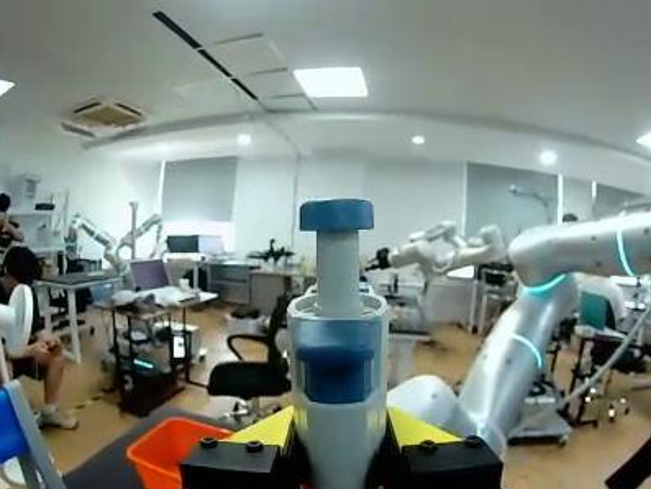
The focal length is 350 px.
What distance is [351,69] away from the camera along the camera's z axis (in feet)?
8.564

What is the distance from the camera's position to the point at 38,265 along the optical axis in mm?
3137

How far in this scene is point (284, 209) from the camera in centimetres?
524.7

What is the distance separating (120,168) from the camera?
5.148 meters

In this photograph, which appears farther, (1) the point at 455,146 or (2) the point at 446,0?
(1) the point at 455,146

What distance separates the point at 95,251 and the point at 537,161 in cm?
638.1

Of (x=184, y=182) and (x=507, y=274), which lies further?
(x=184, y=182)

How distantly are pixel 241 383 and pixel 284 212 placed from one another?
3762mm

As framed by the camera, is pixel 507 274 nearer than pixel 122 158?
Yes

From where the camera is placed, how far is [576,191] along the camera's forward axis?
4.611 meters

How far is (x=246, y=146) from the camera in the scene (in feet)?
16.060

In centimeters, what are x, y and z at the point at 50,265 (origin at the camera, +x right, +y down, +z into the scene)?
(-375.5, 16.3, 364.8)

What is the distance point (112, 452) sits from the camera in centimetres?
49.8

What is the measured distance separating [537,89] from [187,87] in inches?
126.02

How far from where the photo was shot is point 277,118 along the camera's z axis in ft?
12.312

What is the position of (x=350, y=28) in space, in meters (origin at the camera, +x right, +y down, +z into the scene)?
(0.152, -1.490, 2.060)

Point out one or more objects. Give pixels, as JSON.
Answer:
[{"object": "pipette", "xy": [336, 409]}]

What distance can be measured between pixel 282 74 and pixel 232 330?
8.760ft
